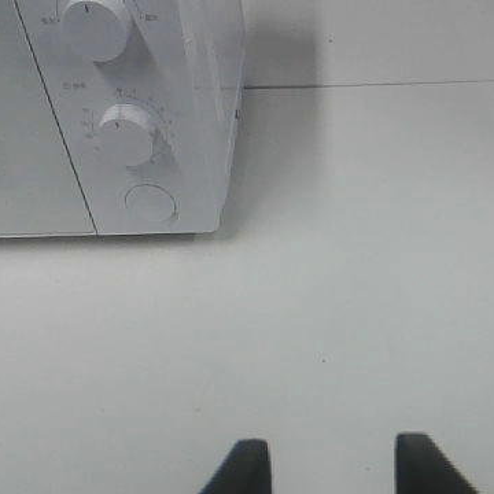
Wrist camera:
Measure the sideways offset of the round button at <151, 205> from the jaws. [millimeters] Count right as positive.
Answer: -117
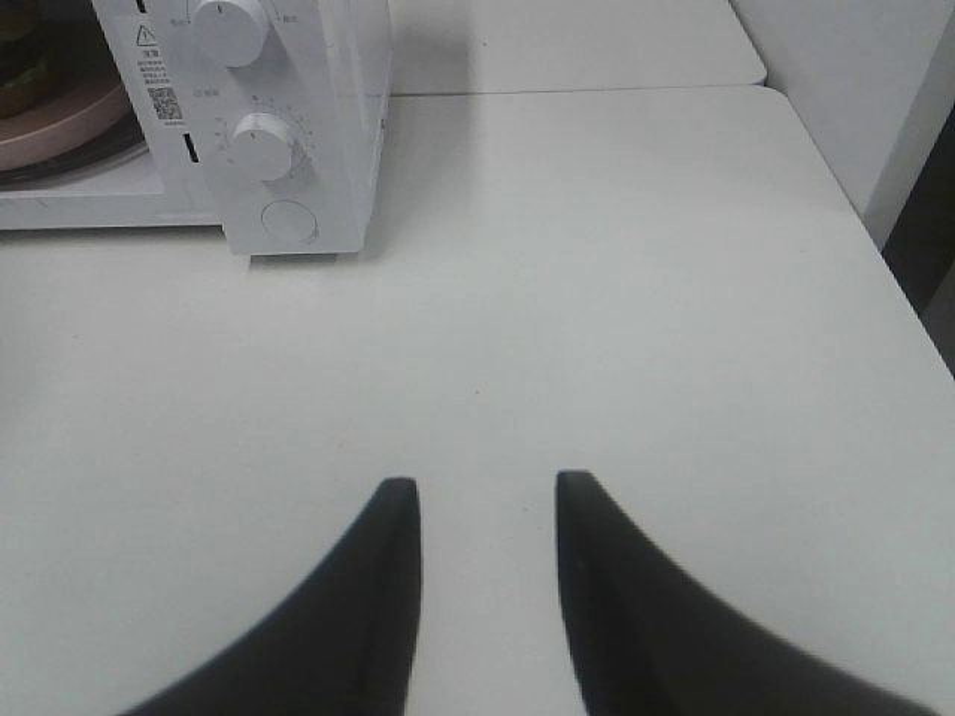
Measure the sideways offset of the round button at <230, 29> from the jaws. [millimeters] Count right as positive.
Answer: -121
